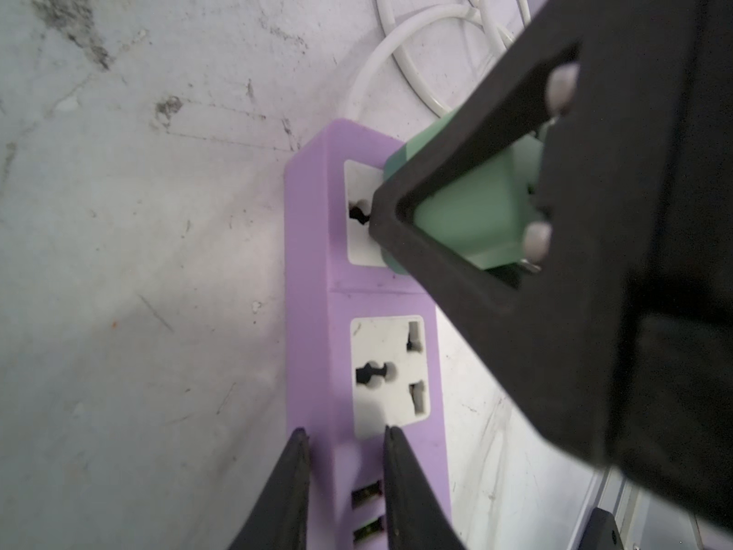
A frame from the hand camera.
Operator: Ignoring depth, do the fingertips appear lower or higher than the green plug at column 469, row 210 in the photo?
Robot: lower
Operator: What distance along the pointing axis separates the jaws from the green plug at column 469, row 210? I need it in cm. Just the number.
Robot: 1.5
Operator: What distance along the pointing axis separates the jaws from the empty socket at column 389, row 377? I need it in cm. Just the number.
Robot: 1.6
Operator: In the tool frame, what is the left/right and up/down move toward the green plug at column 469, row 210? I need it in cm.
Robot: right 3.1, up 6.5
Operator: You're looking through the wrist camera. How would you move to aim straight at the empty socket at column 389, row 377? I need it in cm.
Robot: right 1.4, up 1.1
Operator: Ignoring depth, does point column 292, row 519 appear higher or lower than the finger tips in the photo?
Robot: lower
